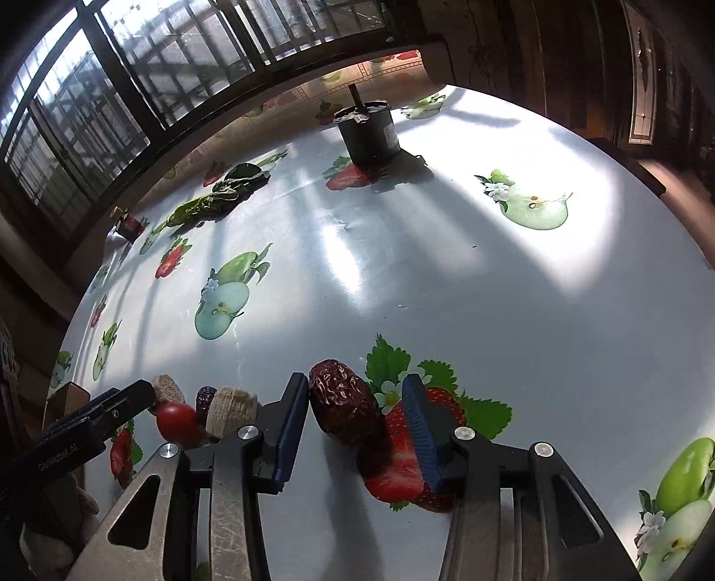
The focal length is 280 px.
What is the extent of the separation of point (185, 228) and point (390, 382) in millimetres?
394

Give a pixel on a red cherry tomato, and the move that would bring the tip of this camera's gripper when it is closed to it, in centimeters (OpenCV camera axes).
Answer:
(176, 422), offset (-11.1, 3.4, 0.5)

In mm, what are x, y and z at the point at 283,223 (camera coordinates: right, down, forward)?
(-67, -81, 249)

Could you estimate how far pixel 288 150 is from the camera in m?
0.380

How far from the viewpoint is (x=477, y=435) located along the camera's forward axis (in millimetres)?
73

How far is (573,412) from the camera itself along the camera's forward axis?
89 mm

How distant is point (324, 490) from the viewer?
0.362 feet

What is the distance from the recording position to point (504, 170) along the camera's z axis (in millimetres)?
186

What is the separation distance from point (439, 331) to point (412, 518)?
0.093 metres

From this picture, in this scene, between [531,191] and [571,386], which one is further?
[531,191]

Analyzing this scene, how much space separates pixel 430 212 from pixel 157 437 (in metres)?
0.277

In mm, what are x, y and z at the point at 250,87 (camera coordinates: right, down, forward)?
(-455, -974, 849)

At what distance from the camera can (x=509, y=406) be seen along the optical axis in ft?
0.343

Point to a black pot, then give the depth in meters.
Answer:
[368, 132], 0.230 meters

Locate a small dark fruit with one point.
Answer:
(205,397)

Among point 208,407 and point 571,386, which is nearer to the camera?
point 571,386

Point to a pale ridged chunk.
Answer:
(230, 410)

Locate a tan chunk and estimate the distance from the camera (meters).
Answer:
(167, 389), 0.157 meters

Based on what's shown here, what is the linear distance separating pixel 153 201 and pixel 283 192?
0.506 metres

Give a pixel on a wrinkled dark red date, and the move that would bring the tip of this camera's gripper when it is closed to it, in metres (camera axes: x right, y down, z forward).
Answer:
(343, 408), offset (-0.005, 0.004, -0.021)

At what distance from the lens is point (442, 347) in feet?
0.436

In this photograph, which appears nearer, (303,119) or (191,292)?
(191,292)

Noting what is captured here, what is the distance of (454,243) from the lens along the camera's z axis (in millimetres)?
167
